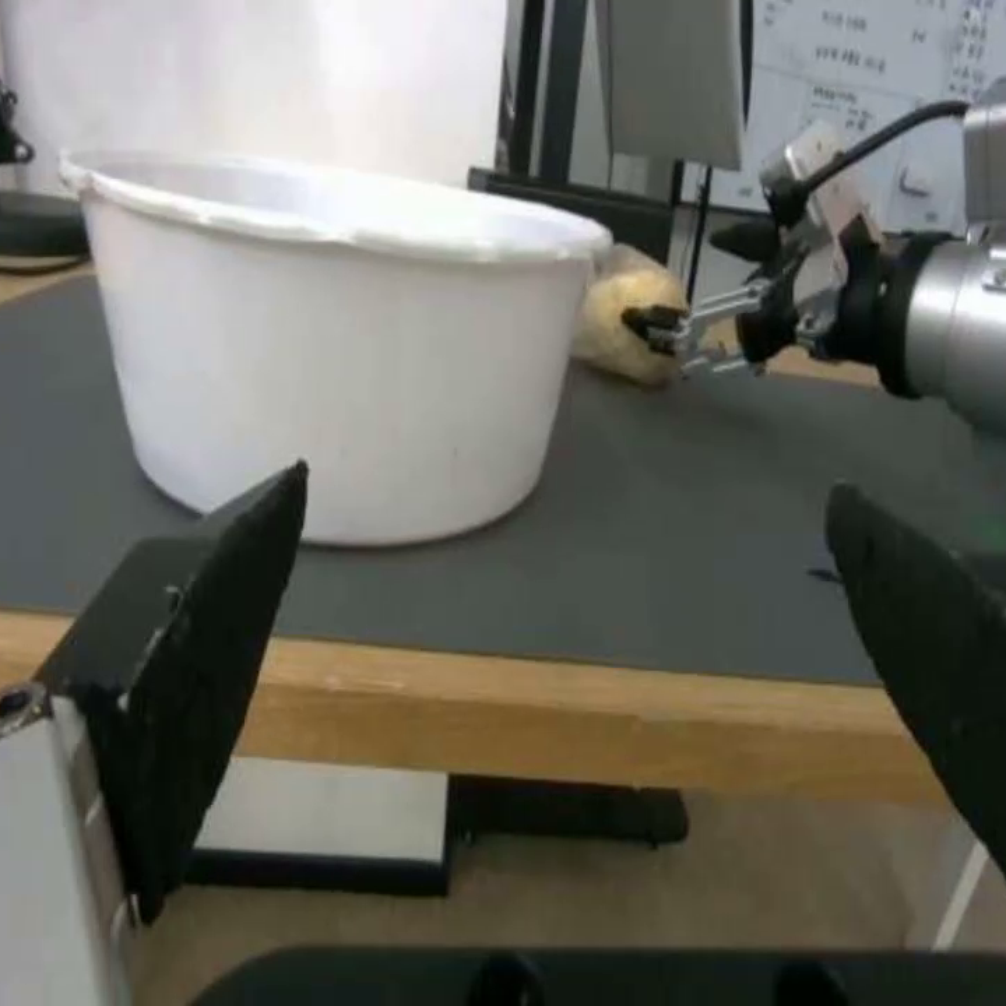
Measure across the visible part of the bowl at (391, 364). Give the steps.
Physical size ≈ 18.0 cm
Opposite edges: (107, 326), (562, 388)
Apparent size = √((562 - 107)² + (388 - 326)²) = 459 px
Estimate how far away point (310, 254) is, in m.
0.212
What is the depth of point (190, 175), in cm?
35.6
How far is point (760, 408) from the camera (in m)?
0.504
